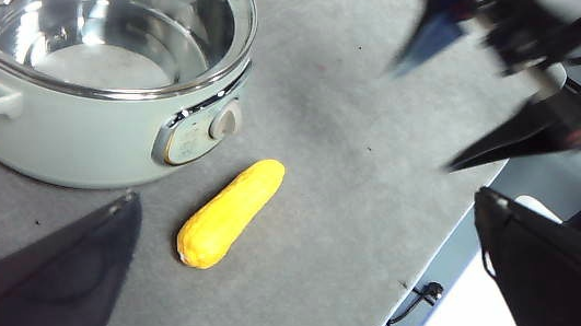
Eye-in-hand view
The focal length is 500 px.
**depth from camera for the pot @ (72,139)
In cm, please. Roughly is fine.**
36 centimetres

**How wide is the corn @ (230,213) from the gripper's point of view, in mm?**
37 millimetres

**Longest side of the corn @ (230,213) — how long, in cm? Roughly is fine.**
13 centimetres

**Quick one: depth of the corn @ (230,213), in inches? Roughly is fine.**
17 inches

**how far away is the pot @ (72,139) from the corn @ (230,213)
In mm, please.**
142 millimetres

